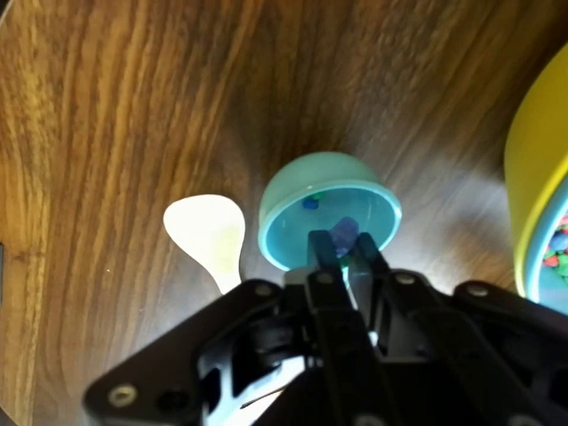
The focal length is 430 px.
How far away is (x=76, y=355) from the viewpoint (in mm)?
273

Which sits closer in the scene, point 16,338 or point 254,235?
point 254,235

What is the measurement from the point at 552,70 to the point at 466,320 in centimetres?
12.6

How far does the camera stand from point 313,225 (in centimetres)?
20.9

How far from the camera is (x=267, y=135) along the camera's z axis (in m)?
0.191

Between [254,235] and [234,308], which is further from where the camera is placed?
[254,235]

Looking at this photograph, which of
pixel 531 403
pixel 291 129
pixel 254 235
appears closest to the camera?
pixel 531 403

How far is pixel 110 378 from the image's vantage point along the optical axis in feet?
0.280

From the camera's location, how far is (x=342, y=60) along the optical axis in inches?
6.89

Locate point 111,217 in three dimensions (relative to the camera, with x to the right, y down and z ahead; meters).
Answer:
(-0.084, 0.002, 0.206)

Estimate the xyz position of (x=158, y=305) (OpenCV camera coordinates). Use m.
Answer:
(-0.074, 0.055, 0.253)

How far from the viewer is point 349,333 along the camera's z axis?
96 mm

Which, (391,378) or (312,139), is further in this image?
(312,139)

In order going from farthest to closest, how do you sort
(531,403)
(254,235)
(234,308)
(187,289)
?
(187,289), (254,235), (234,308), (531,403)

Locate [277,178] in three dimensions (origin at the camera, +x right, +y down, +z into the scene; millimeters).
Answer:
(-3, -15, 182)

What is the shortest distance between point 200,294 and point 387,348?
14.7 cm

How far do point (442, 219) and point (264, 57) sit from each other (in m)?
0.136

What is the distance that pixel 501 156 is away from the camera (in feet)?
0.722

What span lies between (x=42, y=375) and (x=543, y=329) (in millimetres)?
295

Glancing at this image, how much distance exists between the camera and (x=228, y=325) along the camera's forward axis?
0.103 metres

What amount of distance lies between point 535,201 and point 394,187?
0.255 feet

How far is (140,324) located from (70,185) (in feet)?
0.354

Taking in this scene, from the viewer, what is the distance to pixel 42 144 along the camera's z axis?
0.176m
